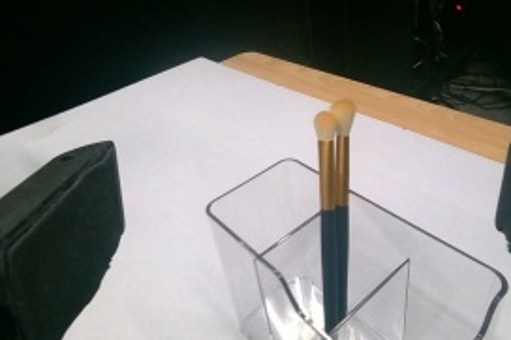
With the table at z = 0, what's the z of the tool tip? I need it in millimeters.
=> 177 millimeters
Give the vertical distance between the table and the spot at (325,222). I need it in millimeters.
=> 97 millimeters
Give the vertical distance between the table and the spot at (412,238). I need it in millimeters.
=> 97 millimeters
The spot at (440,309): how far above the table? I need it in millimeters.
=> 61 millimeters
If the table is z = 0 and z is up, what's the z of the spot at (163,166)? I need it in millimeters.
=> 0 millimeters
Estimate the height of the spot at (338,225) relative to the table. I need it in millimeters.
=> 93 millimeters
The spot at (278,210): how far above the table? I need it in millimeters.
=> 76 millimeters
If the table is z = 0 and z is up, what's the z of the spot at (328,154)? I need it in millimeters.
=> 127 millimeters
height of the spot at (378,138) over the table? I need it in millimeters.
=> 0 millimeters
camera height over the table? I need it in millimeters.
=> 242 millimeters
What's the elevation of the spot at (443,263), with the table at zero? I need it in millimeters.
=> 93 millimeters
